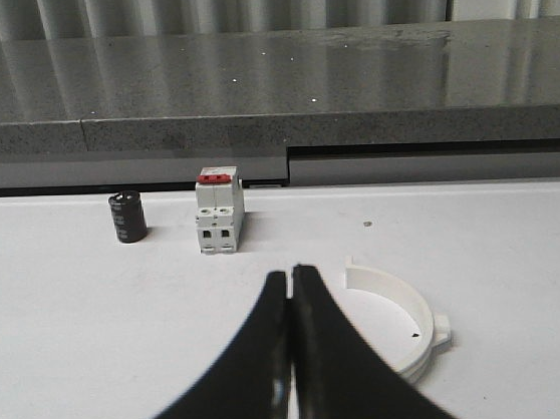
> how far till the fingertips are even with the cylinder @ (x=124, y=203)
34.3 centimetres
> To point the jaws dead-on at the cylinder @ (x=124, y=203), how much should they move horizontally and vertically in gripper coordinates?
16.5 centimetres left, then 12.9 centimetres down
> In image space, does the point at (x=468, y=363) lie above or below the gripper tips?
below
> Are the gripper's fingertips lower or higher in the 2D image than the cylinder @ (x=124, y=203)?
lower
